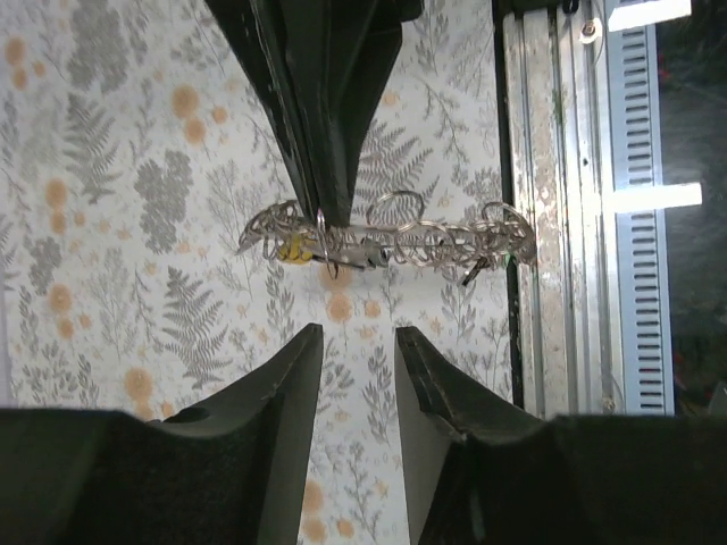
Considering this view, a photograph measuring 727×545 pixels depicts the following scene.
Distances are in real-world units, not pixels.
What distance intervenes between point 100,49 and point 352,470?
2.033ft

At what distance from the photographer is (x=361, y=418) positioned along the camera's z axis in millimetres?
484

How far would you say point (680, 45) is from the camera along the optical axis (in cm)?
38.8

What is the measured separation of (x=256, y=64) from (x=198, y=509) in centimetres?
11.5

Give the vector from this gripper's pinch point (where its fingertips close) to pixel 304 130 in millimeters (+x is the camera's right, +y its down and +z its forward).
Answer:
(-15, -63, -16)

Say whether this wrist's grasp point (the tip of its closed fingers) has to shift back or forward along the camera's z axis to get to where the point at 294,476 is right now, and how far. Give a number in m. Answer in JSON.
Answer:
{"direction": "back", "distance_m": 0.048}

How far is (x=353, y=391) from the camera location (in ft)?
1.594

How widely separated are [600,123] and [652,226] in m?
0.107

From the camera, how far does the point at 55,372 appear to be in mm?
613

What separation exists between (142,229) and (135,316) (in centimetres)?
11.2

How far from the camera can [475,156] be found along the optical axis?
1.448ft

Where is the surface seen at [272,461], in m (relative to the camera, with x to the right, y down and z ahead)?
(-0.016, 0.031, 0.076)

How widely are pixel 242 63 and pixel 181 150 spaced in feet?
1.537

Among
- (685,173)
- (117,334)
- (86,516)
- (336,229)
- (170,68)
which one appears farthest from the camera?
(117,334)

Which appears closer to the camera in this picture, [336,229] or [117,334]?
[336,229]

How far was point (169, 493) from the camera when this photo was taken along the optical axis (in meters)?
0.045

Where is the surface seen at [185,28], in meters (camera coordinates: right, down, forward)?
(-0.221, -0.306, 0.535)

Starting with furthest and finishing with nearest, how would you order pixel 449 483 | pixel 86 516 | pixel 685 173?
1. pixel 685 173
2. pixel 449 483
3. pixel 86 516

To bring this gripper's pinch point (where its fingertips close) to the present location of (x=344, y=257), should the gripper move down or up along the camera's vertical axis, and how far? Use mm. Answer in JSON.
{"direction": "up", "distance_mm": 26}

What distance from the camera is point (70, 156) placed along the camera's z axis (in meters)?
0.593

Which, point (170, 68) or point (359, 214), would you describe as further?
point (170, 68)

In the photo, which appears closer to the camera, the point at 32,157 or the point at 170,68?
the point at 170,68

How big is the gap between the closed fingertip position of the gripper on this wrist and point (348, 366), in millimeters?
347

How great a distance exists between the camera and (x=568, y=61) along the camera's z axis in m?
0.414

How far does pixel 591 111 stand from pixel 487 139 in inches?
3.77

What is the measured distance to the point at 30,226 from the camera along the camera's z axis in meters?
0.619

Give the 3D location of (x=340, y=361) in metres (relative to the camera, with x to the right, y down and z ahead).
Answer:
(-0.029, 0.092, 0.489)
